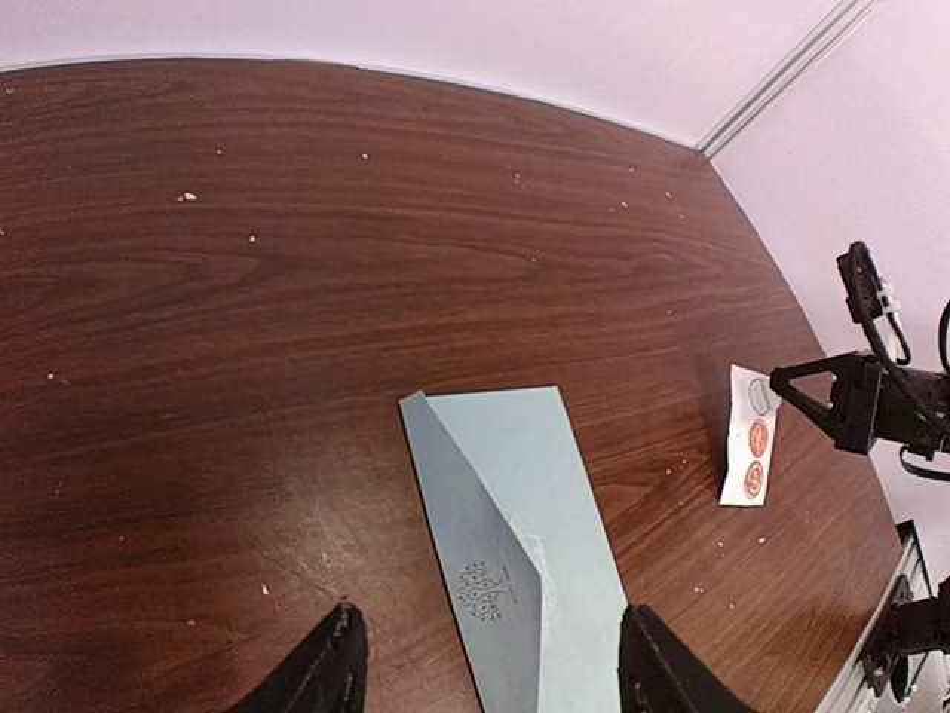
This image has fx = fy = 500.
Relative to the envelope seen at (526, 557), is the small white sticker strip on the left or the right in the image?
right
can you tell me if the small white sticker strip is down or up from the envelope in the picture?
up
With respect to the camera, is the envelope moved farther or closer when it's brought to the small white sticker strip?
farther
